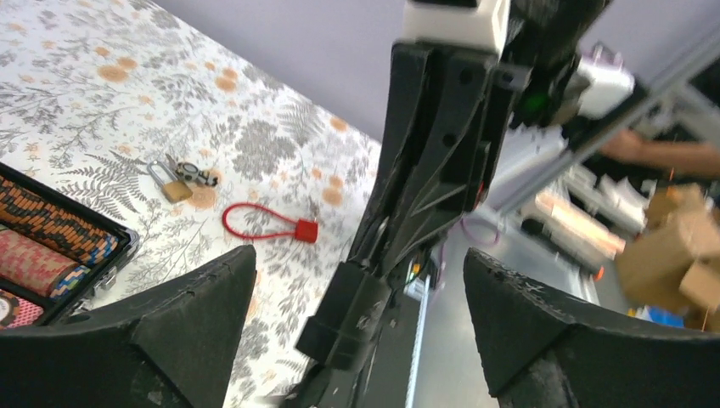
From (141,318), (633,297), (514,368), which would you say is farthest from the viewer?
(633,297)

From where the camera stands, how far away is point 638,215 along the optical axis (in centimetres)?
125.0

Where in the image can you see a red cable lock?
[306, 229]

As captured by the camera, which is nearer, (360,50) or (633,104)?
(633,104)

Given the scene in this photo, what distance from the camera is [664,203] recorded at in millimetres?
2963

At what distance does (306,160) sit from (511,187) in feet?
1.576

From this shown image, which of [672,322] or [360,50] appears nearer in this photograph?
[360,50]

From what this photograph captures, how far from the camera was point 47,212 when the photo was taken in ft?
1.230

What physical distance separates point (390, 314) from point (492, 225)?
41.4 cm

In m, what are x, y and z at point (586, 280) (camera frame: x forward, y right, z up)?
(0.902, 0.559, -0.182)

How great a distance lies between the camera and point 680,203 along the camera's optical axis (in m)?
3.080

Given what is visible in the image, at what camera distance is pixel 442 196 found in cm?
21.6

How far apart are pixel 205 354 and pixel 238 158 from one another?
53.6 centimetres

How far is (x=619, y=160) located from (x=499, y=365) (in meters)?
1.433

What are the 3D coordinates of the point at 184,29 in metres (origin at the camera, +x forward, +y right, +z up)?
(0.739, -0.362, 0.364)

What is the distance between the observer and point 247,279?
5.47 inches

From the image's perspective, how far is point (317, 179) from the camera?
2.161 feet

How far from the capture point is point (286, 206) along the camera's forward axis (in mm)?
587
